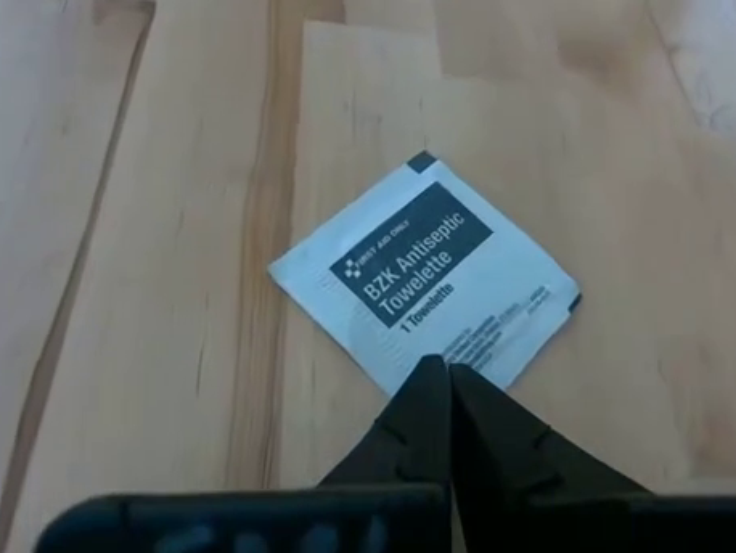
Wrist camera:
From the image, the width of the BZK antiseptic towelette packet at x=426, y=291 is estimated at 5.5 centimetres.
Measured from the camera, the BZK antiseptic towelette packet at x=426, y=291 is 11.6 centimetres away.
